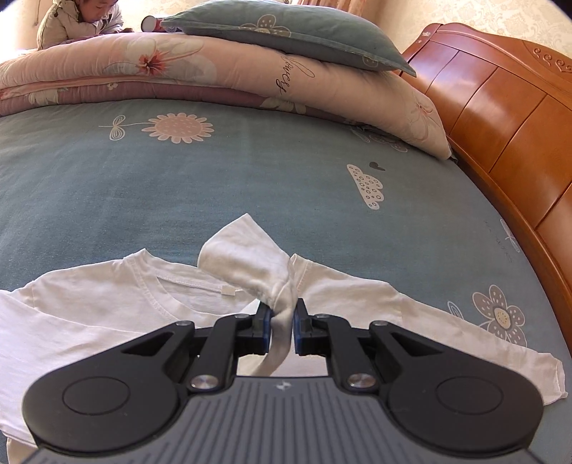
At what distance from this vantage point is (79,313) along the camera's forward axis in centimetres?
20.1

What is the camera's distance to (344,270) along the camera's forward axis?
0.327 metres

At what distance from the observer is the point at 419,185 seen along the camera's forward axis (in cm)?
56.2

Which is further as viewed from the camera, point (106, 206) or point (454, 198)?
point (454, 198)

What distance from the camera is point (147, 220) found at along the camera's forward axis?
306mm

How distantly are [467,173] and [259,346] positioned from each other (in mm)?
952

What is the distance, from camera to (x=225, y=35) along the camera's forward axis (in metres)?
0.548

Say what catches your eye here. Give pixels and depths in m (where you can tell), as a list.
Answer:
- wooden headboard (501, 117)
- neckline (186, 282): 0.262 m
- grey-green pillow (293, 31): 0.550 m
- folded pink quilt (215, 70): 0.517 m
- child (79, 21)

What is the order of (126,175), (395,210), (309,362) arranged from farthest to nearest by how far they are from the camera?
(395,210) > (126,175) > (309,362)

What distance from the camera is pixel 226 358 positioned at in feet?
0.239

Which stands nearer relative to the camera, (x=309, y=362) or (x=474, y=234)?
(x=309, y=362)

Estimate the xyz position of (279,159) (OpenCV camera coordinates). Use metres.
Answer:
(-0.008, -0.149, 0.472)

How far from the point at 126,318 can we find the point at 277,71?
1.951 ft

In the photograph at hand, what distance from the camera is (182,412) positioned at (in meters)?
0.048

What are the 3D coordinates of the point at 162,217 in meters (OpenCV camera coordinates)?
(-0.155, -0.030, 0.316)

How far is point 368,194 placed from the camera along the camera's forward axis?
46.4cm

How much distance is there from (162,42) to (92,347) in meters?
0.661

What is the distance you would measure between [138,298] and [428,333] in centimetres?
33.9
